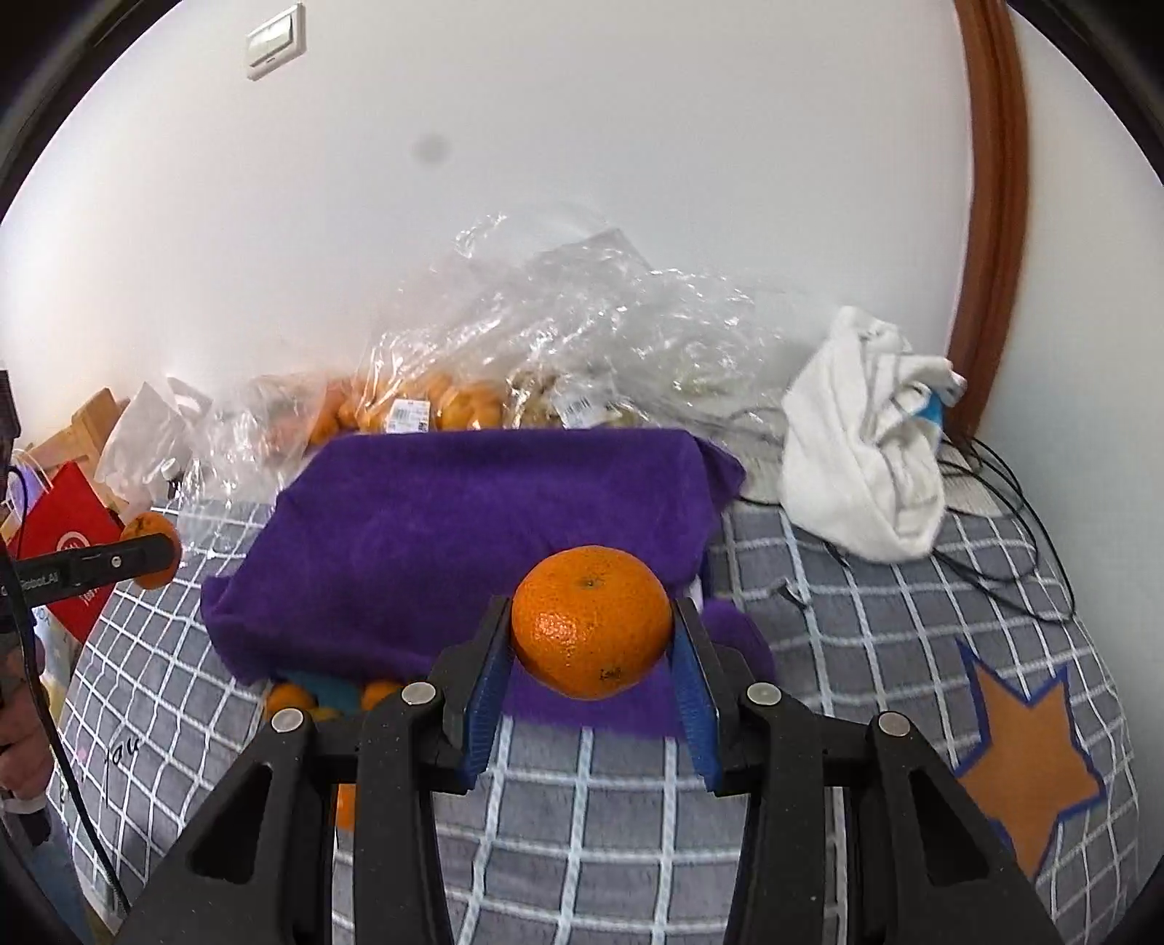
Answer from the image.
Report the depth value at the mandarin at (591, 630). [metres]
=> roughly 0.098 m
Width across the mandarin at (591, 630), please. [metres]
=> roughly 0.040 m
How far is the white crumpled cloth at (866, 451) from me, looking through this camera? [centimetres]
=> roughly 24.9 cm
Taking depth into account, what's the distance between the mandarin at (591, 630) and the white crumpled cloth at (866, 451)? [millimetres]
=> roughly 241 mm
